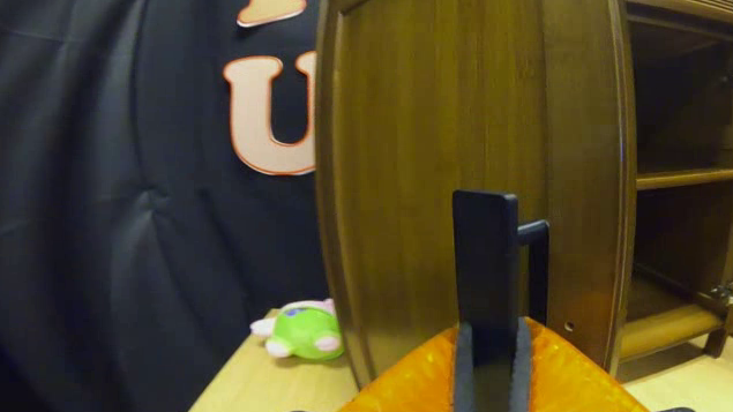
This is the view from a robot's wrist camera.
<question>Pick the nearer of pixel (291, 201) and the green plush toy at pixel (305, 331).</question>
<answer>the green plush toy at pixel (305, 331)</answer>
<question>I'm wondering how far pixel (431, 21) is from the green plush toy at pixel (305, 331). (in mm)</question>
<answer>567 millimetres</answer>
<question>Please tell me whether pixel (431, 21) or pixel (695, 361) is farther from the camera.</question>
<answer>pixel (695, 361)</answer>
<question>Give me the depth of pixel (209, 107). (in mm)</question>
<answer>820 millimetres</answer>
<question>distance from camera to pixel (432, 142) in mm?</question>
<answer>215 millimetres</answer>
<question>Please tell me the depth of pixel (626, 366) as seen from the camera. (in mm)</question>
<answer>428 millimetres</answer>
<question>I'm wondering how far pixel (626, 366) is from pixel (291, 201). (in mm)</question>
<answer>776 millimetres</answer>
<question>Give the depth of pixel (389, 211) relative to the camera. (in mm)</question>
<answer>274 millimetres</answer>
